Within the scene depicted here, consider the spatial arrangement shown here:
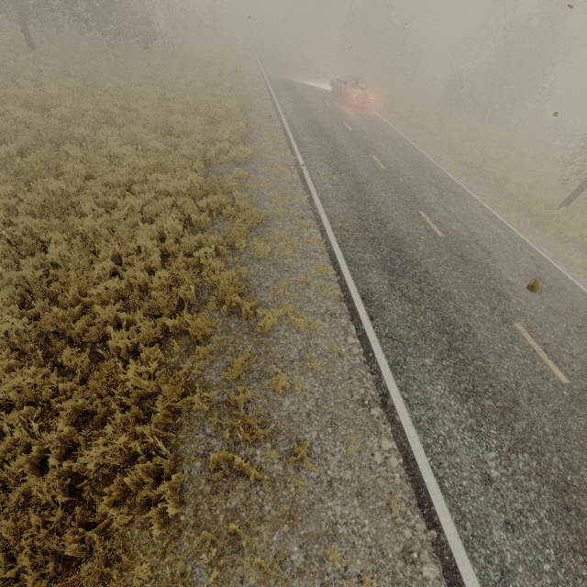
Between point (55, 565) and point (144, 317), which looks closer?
point (55, 565)

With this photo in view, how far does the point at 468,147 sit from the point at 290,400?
796 inches

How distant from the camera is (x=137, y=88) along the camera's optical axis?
15000 mm

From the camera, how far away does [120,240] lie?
265 inches

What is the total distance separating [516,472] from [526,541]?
0.86 metres

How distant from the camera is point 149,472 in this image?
3854 mm

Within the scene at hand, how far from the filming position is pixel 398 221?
9.45 m

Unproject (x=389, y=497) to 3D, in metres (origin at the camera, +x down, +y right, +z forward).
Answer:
(2.87, 1.35, 4.13)

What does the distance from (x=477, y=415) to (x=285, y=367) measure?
3384mm

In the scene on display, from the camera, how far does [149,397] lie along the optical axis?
15.6ft

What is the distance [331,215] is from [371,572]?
8130 mm

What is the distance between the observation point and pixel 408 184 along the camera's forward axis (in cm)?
1180

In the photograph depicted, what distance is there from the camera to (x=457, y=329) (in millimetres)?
6375

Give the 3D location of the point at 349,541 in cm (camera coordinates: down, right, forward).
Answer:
(315, 72, 372)

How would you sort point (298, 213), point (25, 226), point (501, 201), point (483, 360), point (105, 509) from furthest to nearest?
point (501, 201)
point (298, 213)
point (25, 226)
point (483, 360)
point (105, 509)

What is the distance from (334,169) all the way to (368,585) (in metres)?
12.0

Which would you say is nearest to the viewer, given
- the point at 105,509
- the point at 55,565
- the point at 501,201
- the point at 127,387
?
the point at 55,565

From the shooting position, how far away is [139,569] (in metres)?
3.26

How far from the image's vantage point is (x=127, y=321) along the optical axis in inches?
220

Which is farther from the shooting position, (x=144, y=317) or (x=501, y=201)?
(x=501, y=201)

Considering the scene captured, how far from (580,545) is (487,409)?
1843mm

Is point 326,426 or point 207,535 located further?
point 326,426

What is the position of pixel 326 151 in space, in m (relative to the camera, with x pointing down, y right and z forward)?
(-6.36, 1.50, 13.17)
